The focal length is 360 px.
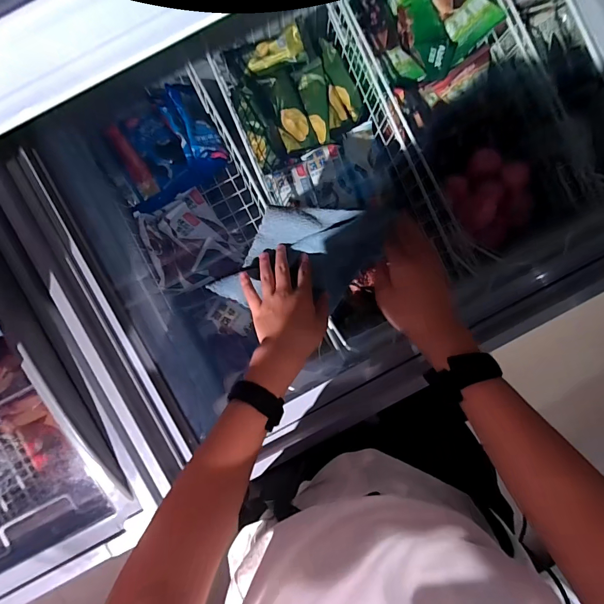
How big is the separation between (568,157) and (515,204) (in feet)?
0.39

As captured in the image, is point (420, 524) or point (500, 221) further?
point (500, 221)

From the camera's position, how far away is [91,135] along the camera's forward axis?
28.19 inches

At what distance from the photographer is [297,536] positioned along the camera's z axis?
0.33 m

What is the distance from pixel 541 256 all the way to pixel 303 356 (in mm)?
439

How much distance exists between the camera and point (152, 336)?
1.970 feet

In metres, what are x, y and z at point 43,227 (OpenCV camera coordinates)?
(-0.370, -0.107, 0.521)

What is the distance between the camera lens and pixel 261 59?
2.408 feet

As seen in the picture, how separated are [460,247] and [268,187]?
16.16 inches

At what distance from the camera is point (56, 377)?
0.50 m

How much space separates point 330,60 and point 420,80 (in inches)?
7.80

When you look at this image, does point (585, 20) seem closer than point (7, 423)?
Yes

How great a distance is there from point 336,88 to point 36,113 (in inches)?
26.00

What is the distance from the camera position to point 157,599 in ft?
0.83

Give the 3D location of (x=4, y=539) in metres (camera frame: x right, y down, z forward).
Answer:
(-0.481, 0.383, 0.589)

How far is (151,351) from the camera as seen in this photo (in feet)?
1.86

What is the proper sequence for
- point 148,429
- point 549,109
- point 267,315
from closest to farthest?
point 267,315, point 148,429, point 549,109

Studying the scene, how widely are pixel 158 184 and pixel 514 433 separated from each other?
763 millimetres

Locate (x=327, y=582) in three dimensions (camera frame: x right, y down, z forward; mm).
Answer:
(20, 220, 286)

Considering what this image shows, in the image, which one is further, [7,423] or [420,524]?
[7,423]

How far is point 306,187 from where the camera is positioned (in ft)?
2.50

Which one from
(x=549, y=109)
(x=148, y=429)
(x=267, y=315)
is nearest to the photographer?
(x=267, y=315)

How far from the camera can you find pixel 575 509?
0.29 meters
